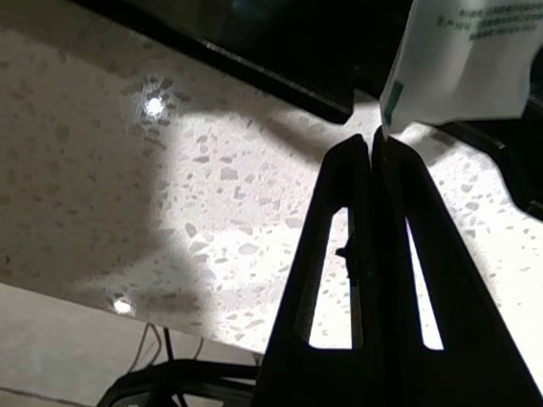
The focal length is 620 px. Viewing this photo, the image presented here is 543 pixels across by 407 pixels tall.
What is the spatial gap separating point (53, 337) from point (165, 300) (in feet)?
4.43

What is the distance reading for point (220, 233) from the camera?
0.18m

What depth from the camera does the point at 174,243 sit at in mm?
187

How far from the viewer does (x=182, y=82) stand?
0.15m

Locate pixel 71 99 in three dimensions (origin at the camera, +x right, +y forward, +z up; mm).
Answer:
(-47, 152, 25)

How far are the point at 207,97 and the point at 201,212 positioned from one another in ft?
0.13

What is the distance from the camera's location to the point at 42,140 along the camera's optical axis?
160 millimetres

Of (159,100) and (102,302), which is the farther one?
(102,302)

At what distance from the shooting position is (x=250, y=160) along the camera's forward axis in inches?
6.57

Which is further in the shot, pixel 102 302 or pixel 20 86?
pixel 102 302

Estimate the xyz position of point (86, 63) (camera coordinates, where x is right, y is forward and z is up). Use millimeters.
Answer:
(-42, 146, 32)

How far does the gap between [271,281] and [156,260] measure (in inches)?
1.48

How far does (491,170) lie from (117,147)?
10.3cm

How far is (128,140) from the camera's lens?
16.1cm

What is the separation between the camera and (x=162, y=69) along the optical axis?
14.7 cm

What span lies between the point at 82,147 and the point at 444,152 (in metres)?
0.10

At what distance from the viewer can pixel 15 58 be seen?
0.472 ft

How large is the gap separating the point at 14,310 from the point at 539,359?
1.32 m

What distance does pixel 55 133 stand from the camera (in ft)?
0.52

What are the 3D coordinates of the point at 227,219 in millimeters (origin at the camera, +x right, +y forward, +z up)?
(-12, 181, -4)
